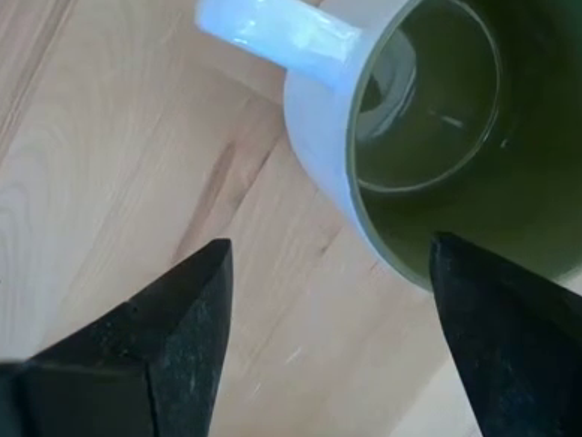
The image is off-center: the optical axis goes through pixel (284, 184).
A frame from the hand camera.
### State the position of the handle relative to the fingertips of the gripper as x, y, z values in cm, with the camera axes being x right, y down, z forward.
[-1.8, -5.8, 0.6]

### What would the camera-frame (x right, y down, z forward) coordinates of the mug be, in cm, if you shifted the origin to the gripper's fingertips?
[7.2, -6.8, 9.1]

